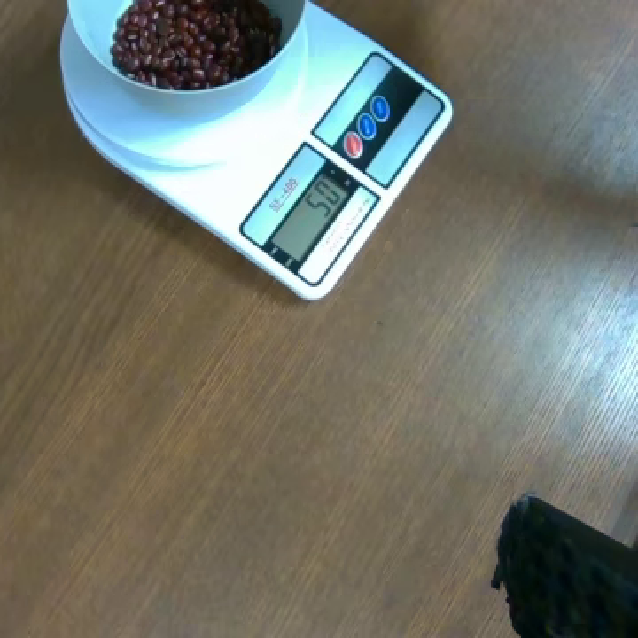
How far ahead, along the approach direction, is the scale at pixel (286, 174) from the gripper fingers?
=> 263 millimetres
How much should the claw move across and up or down to aim at the bowl at pixel (176, 103)?
=> 33 millimetres to the left; 43 millimetres up
If I want the fingers aimed exactly at the scale at pixel (286, 174), how do I shift them without going forward?
=> 25 millimetres to the right; 2 millimetres up
Which way should I jog the tool to line it up with the display at pixel (321, 202), left or right?
=> right
